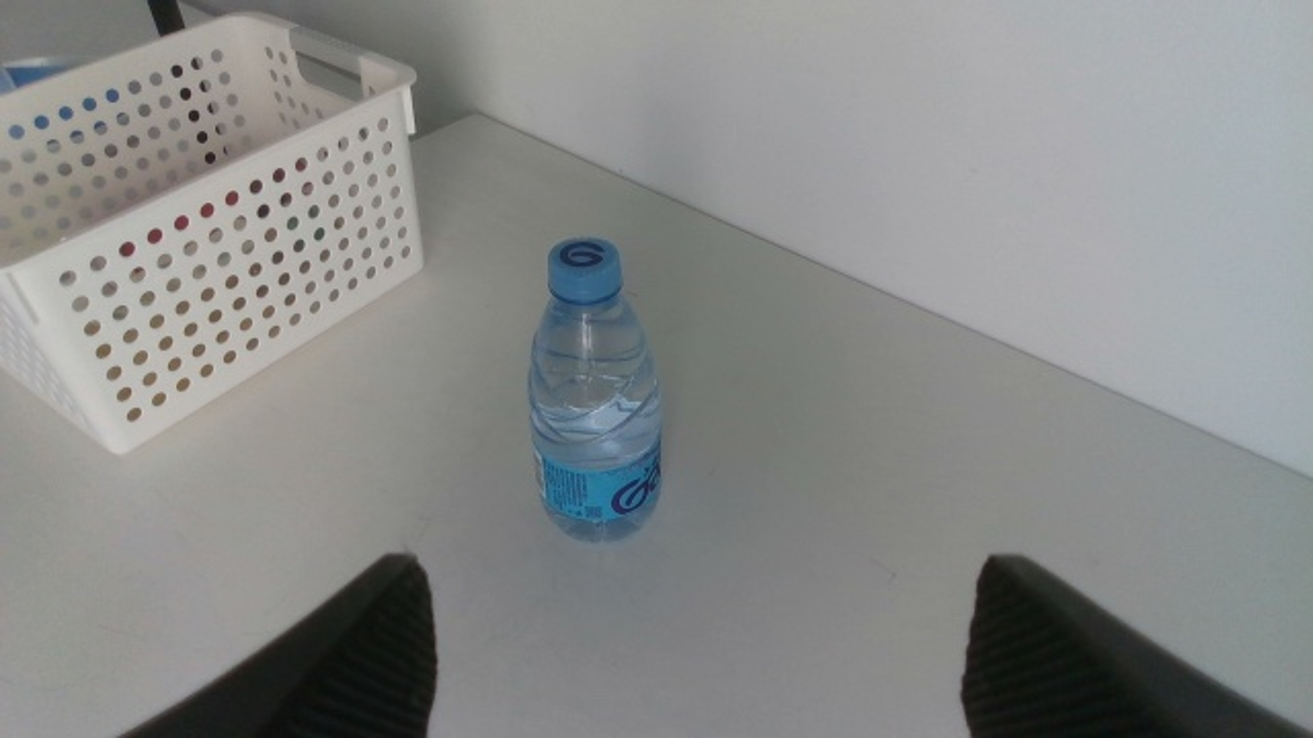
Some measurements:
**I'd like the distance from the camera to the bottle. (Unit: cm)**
42.7cm

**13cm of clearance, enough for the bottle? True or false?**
true

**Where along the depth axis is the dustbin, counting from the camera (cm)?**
50.7cm

